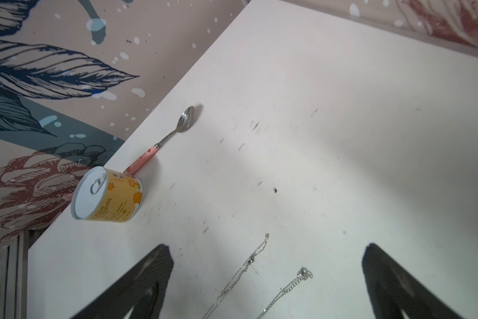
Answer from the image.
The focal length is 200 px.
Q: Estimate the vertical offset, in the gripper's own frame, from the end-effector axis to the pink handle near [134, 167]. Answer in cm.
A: The gripper's vertical error to the pink handle near [134, 167], expressed in its own frame, is 10.9 cm down.
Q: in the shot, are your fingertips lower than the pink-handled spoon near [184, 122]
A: Yes.
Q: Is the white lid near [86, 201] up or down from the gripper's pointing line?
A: To aim directly at the white lid near [86, 201], the end effector must shift, in its own frame, down.
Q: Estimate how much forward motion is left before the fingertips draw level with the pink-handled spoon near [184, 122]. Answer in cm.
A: The pink-handled spoon near [184, 122]: 26.9 cm.
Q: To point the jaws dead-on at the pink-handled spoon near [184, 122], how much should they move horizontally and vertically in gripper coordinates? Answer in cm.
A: To line the gripper up with the pink-handled spoon near [184, 122] in its own frame, it should move 15.3 cm to the left and 4.0 cm down.
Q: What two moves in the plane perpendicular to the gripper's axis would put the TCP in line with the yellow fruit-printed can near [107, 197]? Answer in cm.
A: Move 23.5 cm to the left and 10.5 cm down.
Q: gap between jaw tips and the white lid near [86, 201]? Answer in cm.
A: That's about 33.4 cm.
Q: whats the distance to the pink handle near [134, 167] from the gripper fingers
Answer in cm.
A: About 35.9 cm from the pink handle near [134, 167].
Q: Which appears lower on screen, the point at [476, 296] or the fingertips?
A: The point at [476, 296] is lower in the frame.
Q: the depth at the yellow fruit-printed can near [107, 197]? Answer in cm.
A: Depth: 28.4 cm.
